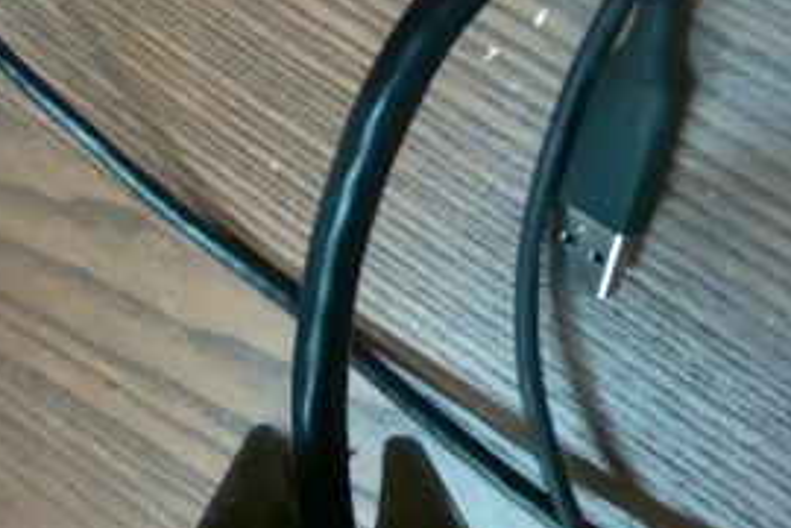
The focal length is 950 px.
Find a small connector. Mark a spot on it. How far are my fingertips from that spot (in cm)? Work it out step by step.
Where the fingertips would meet: at (364, 482), depth ≈ 9.5 cm
Small connector: at (619, 151), depth ≈ 15.1 cm
Ahead = object depth − fingertip depth = 15.1 − 9.5 = 5.6 cm
Right of the fingertips ≈ 4.0 cm
Down from the fingertips ≈ -3.2 cm
Distance = √(ahead² + right² + down²) = √(5.6² + 4.0² + (-3.2)²) = 7.6 cm
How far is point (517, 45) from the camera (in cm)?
15.9
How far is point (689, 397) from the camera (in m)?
0.156
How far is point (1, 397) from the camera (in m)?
0.242
